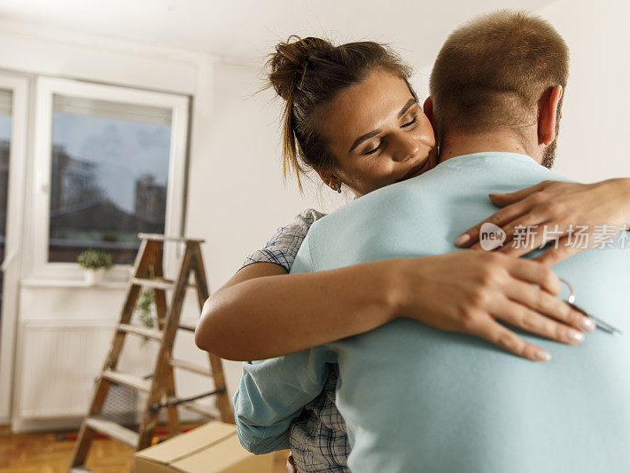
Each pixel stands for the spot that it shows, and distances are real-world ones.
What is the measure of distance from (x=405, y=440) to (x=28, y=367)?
3893mm

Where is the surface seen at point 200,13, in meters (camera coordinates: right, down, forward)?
(-0.74, -1.44, 3.37)

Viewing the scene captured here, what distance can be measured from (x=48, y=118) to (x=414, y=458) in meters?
4.04

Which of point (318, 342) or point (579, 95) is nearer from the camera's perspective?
point (318, 342)

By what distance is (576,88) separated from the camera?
9.12 feet

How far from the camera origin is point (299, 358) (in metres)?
0.75

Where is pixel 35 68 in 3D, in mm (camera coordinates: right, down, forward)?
(-2024, -1211, 3765)

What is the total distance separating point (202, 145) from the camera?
4184 millimetres

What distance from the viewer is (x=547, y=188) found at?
0.67 meters

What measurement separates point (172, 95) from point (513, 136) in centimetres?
378

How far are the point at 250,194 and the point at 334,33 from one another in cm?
147

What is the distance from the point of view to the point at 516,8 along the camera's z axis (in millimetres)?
3071

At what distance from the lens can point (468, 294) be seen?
572 mm

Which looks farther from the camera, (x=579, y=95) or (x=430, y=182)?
(x=579, y=95)

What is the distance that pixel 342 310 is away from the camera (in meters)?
0.63

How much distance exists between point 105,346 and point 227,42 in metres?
2.45

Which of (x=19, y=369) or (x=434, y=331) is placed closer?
(x=434, y=331)

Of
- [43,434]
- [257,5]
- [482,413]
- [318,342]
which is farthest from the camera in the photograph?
[43,434]

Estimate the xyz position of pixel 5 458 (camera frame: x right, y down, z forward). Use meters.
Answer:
(-2.01, 1.44, 3.38)

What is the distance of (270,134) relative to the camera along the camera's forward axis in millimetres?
4404

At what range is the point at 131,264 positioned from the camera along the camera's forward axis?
13.6ft

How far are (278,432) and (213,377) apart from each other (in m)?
2.28

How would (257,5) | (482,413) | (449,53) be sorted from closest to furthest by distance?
1. (482,413)
2. (449,53)
3. (257,5)
